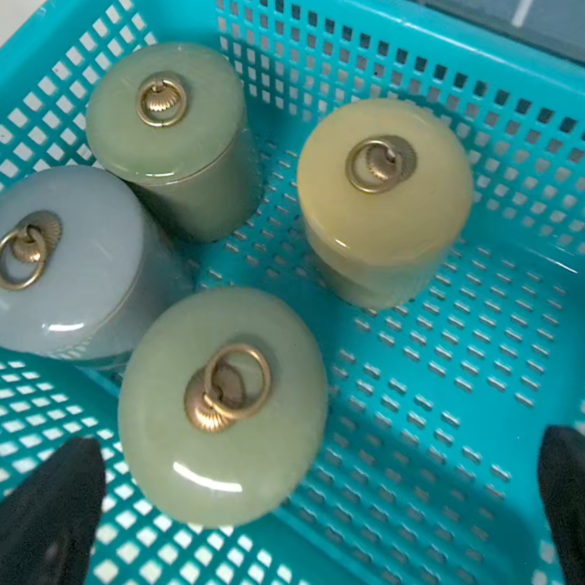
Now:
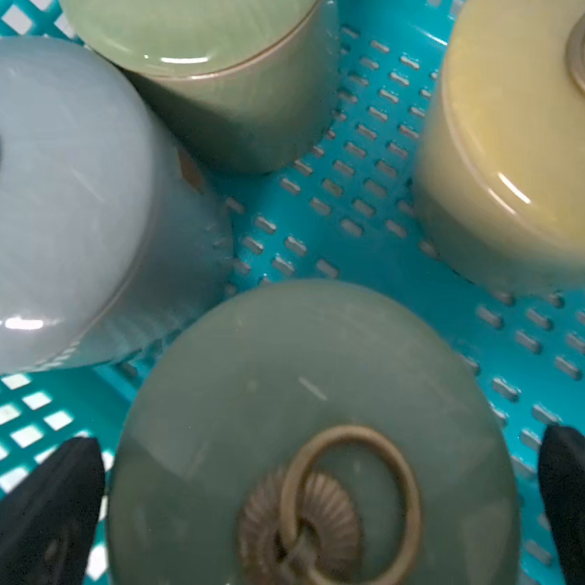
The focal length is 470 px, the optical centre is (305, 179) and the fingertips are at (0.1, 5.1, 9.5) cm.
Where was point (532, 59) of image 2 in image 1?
[331, 172]
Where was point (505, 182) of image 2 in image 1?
[330, 236]
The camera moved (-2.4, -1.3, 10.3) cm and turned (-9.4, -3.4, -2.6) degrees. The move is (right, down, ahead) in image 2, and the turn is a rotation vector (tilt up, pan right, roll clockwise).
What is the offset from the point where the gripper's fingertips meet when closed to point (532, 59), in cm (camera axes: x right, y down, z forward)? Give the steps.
In image 1: (331, 172)
Lens distortion: small
Corrected for the turn = (331, 172) rotated by (9.4, 3.4, 2.6) degrees = (362, 96)
Disparity in x = 362 - 532 = -170 px
Pixels from centre = 362 - 305 = 57 px
Depth = (focal length * move right - pixels from centre * move ahead) / disparity = (470 * (-2.4) - 57 * 10.3) / (-170) = (-1128 - 587.1) / (-170) = -1715.1 / (-170) = 10.1 cm
Right of the camera ≈ 4.9 cm
Down from the camera ≈ -2.4 cm
From the fingertips = (right, down, depth) - fingertips = (4.9, -2.4, 10.1) - (0.1, 5.1, 9.5) = (4.8, -7.5, 0.6) cm
Between the fingers? no
